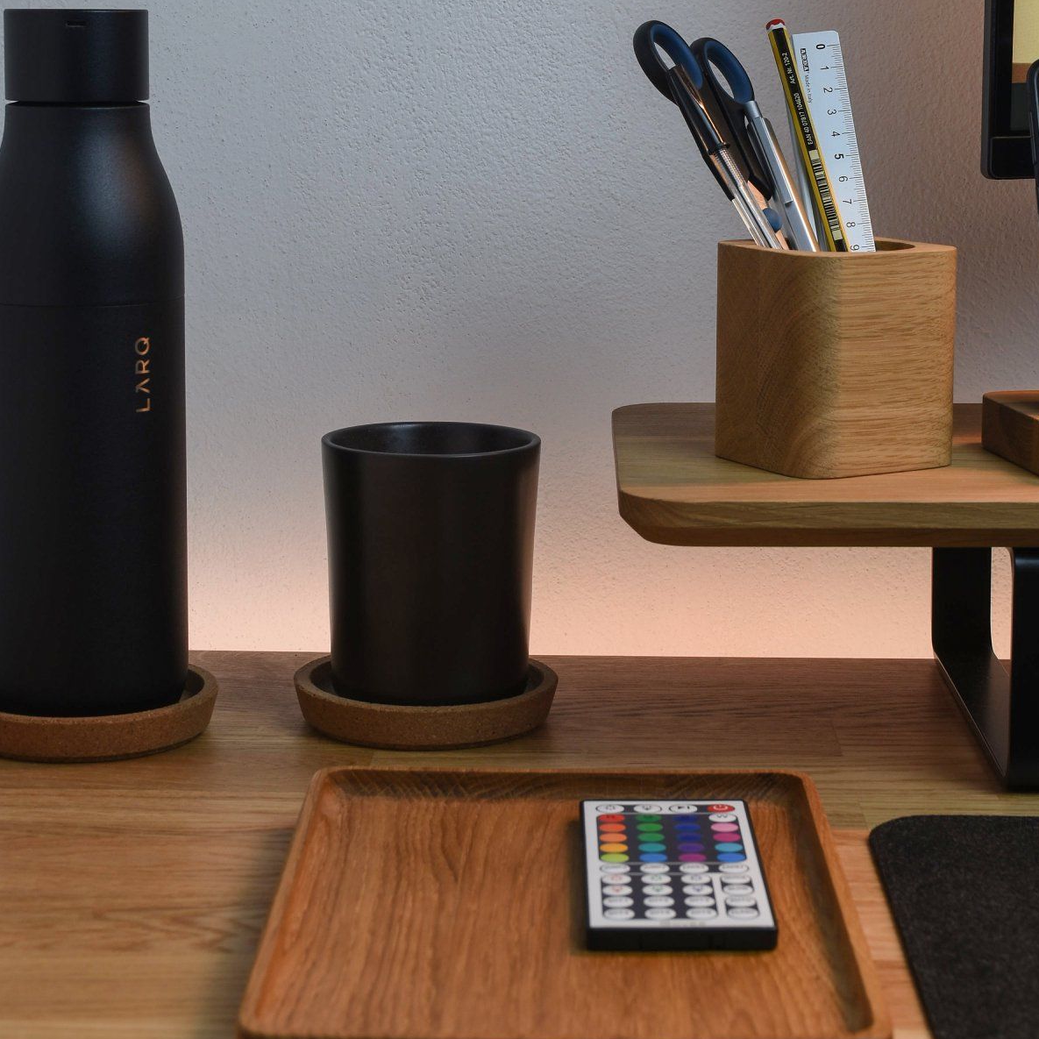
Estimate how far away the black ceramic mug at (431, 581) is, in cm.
78.5
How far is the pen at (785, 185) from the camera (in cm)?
76.4
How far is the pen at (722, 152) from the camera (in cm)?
77.1
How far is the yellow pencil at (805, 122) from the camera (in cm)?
76.9
